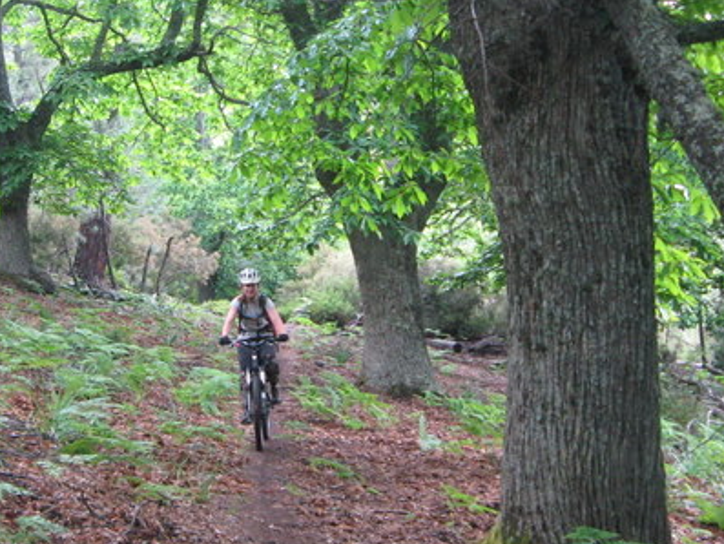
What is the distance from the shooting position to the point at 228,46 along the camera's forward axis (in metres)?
16.1

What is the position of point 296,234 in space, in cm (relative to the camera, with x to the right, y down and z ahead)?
(-94, -53, 1246)

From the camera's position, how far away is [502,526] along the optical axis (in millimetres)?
5331

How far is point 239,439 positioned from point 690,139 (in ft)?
21.2

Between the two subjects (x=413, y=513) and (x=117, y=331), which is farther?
(x=117, y=331)

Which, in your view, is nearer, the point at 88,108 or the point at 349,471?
the point at 349,471

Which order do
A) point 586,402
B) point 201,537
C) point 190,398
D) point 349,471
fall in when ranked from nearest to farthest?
point 586,402
point 201,537
point 349,471
point 190,398

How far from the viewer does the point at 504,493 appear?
5322mm

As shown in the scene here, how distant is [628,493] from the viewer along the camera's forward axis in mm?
5026

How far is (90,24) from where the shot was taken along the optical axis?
17.9 meters

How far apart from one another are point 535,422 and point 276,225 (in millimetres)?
8434

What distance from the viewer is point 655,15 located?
4.44 meters

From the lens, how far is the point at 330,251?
27.8 metres

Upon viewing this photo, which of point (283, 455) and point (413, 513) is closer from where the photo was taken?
point (413, 513)

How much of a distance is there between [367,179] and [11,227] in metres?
10.8

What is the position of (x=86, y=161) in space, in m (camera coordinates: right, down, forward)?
(-5.48, -2.19, 17.13)

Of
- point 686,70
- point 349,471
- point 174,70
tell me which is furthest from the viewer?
point 174,70

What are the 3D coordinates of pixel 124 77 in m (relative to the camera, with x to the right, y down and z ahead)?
(-4.83, -3.95, 17.59)

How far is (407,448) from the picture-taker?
10056 millimetres

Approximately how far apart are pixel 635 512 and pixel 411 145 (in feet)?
18.6

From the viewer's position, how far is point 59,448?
657 centimetres

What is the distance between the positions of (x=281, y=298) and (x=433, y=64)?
2143cm

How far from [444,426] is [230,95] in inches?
342
